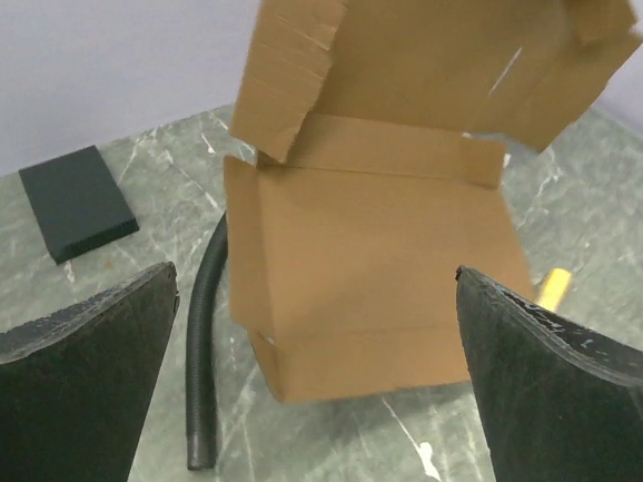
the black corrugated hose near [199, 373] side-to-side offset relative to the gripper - 0.124 meters left
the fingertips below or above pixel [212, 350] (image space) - above
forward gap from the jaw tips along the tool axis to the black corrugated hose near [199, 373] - 0.092 meters
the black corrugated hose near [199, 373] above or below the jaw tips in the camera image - below
